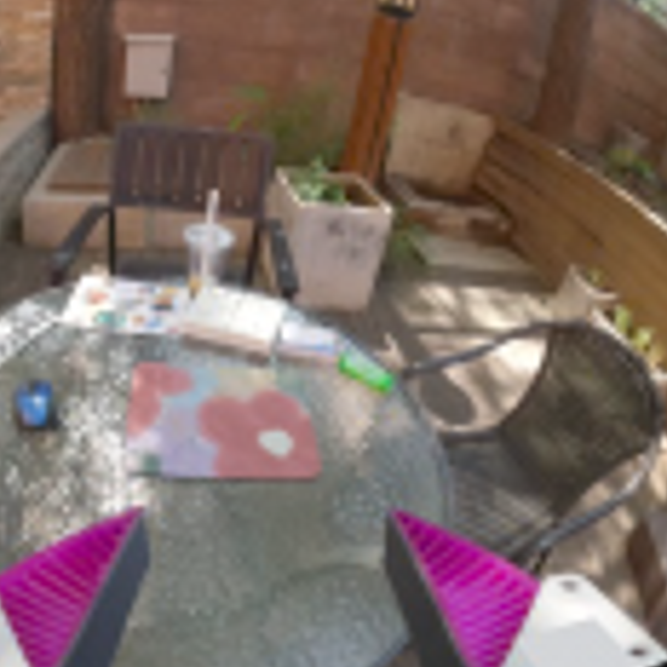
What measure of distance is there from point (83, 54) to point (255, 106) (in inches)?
50.02

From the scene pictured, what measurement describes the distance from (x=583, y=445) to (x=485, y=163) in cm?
318.3

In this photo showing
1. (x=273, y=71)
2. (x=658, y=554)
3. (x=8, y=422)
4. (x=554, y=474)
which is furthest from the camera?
(x=273, y=71)

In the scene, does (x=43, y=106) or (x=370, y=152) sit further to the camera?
(x=43, y=106)

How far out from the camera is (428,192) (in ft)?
12.533

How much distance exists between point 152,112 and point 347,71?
4.728ft

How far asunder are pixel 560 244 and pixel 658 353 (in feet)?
3.513

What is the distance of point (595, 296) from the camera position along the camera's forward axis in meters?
2.504

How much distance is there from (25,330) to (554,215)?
3207 millimetres

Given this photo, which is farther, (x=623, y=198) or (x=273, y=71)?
(x=273, y=71)

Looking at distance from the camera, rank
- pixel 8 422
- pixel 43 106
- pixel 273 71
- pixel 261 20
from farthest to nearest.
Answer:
pixel 273 71 > pixel 261 20 > pixel 43 106 > pixel 8 422

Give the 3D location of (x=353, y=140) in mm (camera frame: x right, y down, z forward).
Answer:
(123, -979, 2444)

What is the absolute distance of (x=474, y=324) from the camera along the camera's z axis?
254.5cm

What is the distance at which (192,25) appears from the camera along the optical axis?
285.3 centimetres

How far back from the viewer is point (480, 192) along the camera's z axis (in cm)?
388.4

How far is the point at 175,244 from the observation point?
2.442 m

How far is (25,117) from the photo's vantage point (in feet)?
8.067

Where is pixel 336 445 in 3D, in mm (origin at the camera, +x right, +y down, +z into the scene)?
(6, 155, 687)

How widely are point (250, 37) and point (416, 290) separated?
81.94 inches

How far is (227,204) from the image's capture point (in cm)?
146.6

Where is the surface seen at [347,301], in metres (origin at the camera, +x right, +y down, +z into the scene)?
(0.070, -0.147, 2.339)

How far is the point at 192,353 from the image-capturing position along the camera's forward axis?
76.4cm

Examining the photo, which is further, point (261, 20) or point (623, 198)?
point (261, 20)
